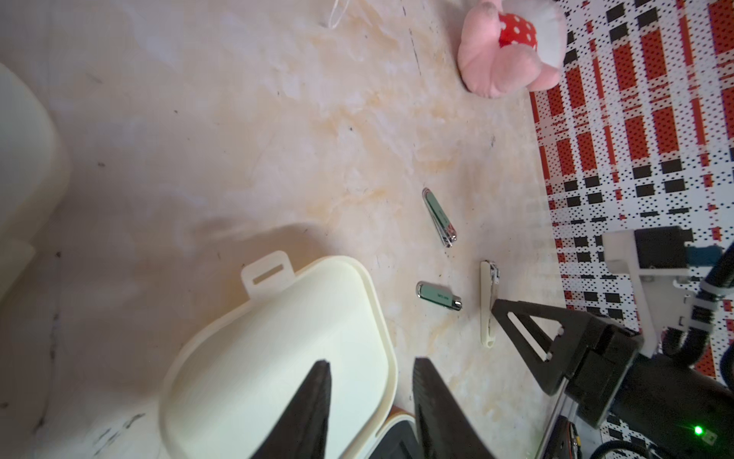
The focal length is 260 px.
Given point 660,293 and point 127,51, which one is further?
point 660,293

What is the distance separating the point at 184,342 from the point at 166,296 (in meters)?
0.020

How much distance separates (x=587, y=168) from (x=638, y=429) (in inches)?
17.50

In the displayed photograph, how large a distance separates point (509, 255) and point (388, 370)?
24.3 centimetres

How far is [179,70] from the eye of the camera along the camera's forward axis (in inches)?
4.73

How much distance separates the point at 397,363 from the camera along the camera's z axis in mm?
192

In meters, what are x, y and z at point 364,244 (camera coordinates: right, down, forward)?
(-0.003, 0.012, 0.183)

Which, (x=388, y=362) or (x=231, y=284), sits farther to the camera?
(x=388, y=362)

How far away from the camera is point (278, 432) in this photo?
61mm

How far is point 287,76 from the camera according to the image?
156 millimetres

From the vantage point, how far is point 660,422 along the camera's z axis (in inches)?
6.76

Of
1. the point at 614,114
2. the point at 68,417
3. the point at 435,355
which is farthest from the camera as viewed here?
the point at 614,114

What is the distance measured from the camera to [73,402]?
9.0cm

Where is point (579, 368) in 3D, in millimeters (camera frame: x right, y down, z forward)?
(160, 101, 196)

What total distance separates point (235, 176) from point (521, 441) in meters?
0.407

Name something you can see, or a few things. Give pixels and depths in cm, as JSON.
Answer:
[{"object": "lid", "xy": [278, 358], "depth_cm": 13.4}]

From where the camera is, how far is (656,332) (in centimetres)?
19.0

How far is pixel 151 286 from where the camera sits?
0.349 feet
